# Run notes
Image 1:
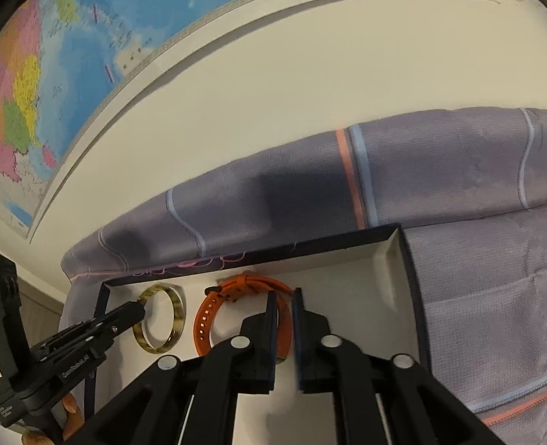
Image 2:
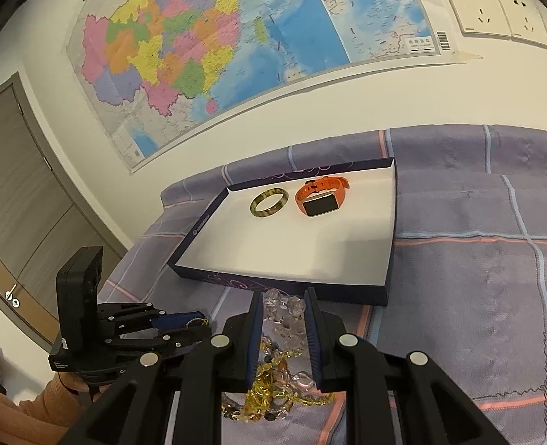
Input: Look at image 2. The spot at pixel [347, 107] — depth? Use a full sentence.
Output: The z-distance from the camera to the spot at pixel [347, 107] is 0.320 m.
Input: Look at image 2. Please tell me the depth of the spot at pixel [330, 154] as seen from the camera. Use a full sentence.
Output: The spot at pixel [330, 154] has a depth from the camera of 0.365 m.
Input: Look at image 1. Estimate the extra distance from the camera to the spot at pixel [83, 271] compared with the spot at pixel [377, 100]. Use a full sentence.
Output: Taking the spot at pixel [377, 100] as the reference, the spot at pixel [83, 271] is farther away by 0.230 m.
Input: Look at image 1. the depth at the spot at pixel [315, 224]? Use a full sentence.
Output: In camera coordinates, the spot at pixel [315, 224] has a depth of 0.196 m.
